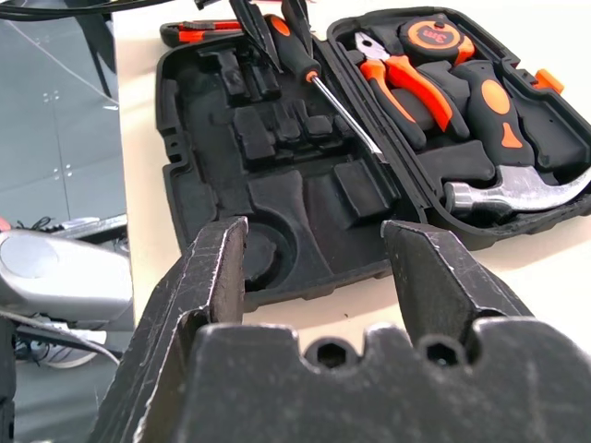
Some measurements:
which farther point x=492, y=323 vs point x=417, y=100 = Point x=417, y=100
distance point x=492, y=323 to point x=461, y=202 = 18.0 centimeters
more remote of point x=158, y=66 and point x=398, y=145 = Point x=158, y=66
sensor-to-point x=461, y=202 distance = 22.4 centimeters
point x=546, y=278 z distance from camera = 21.4 centimeters
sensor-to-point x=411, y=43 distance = 31.9 centimeters
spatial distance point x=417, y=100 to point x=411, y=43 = 6.9 centimeters
